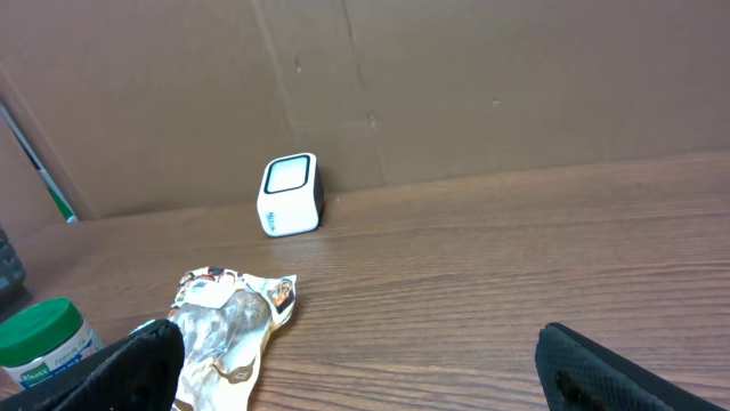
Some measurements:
Lining the jaws up with the green-lidded jar at (49,340) requires a translation of 28cm to the left and 18cm down.
Only counting the approach direction, the green-lidded jar at (49,340) is forward of the fingertip plane by 17cm.
